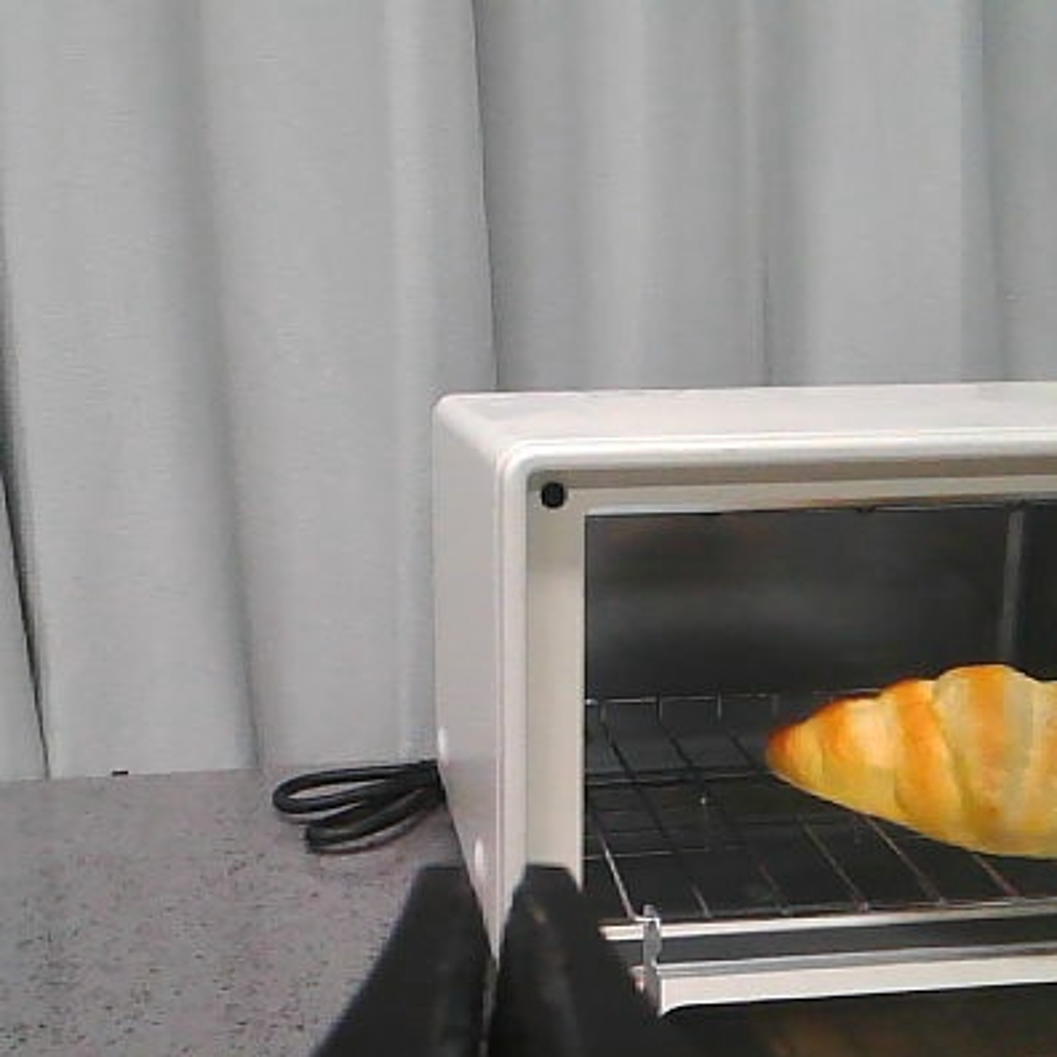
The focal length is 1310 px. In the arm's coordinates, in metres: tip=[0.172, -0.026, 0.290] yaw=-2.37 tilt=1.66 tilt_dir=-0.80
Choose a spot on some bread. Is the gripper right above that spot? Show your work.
Bread: at (986, 759)
Where the gripper would land: below the image
Error right in the image ~ 0.153 m
Error up in the image ~ 0.264 m
Image right, in the arm's axes = (cos(yaw), sin(yaw)) = (cos(-2.37), sin(-2.37)) = (-0.717, -0.697)
Image up, in the arm's axes = (-sin(yaw), cos(yaw)) = (0.697, -0.717)
Move = error right * image right + error up * image up = 0.153 * (-0.717, -0.697) + 0.264 * (0.697, -0.717) = (0.074, -0.296) m
New position = tip + move = (0.172, -0.026) + (0.074, -0.296) = (0.246, -0.322) m
Length of the move = sqrt(0.074**2 + (-0.296)**2) = 0.305 m
Lined up (within 0.02 m)? 0.305 >= 0.02, so no
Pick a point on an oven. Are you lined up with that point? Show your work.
Oven: at (1015, 1055)
Where the gripper would land: below the image
Error right in the image ~ 0.178 m
Error up in the image ~ 0.276 m
Image right, in the arm's axes = (cos(yaw), sin(yaw)) = (cos(-2.37), sin(-2.37)) = (-0.717, -0.697)
Image up, in the arm's axes = (-sin(yaw), cos(yaw)) = (0.697, -0.717)
Move = error right * image right + error up * image up = 0.178 * (-0.717, -0.697) + 0.276 * (0.697, -0.717) = (0.065, -0.322) m
New position = tip + move = (0.172, -0.026) + (0.065, -0.322) = (0.237, -0.348) m
Length of the move = sqrt(0.065**2 + (-0.322)**2) = 0.328 m
Lined up (within 0.02 m)? 0.328 >= 0.02, so no
